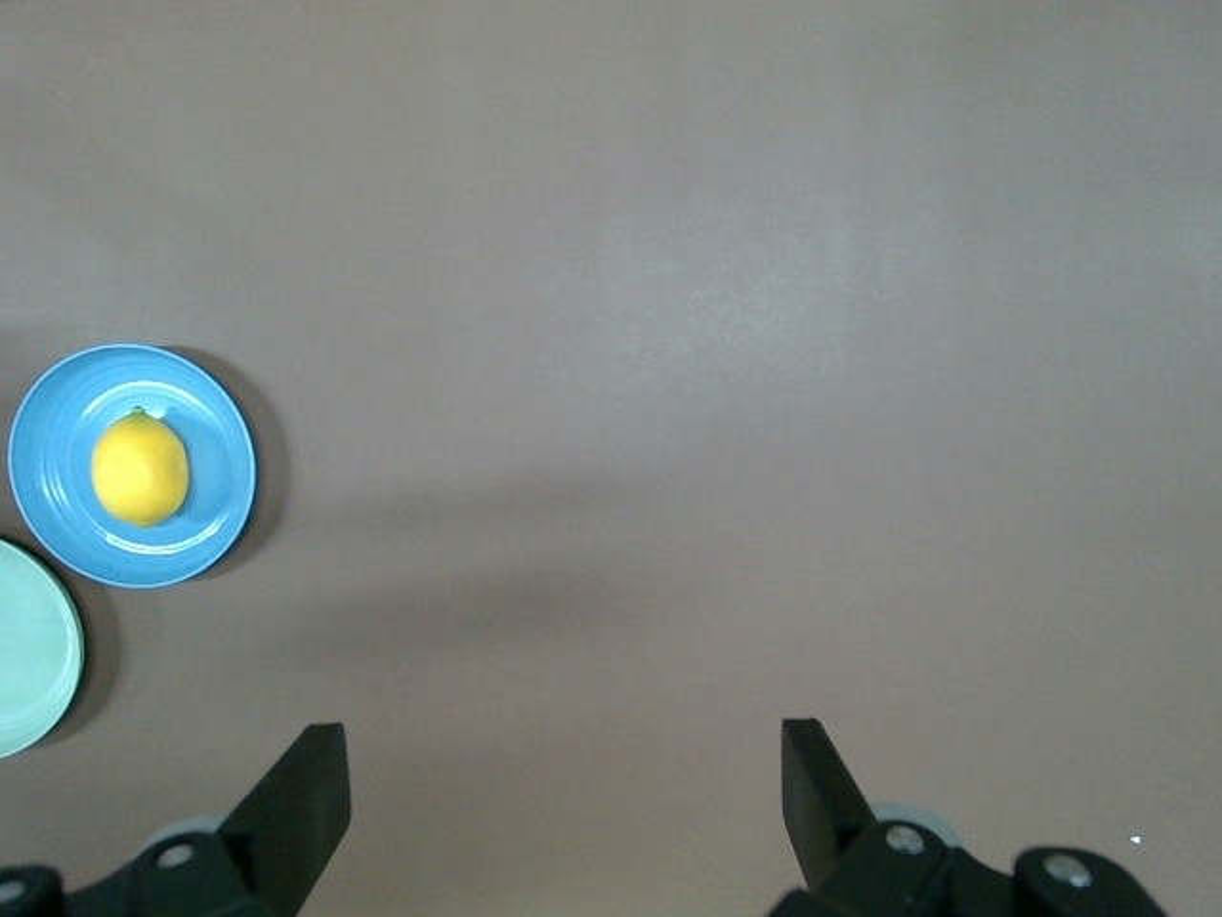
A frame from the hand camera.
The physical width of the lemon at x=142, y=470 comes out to 7.7 cm.
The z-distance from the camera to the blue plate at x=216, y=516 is 60.5 cm.
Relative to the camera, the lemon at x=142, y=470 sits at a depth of 55.1 cm.
